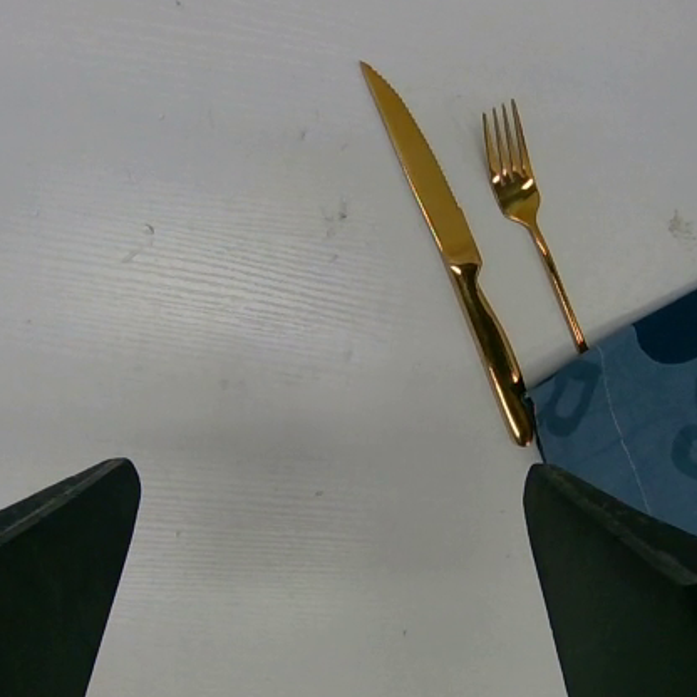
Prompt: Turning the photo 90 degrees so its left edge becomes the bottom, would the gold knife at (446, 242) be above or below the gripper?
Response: Above

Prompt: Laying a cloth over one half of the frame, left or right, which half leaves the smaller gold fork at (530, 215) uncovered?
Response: Left

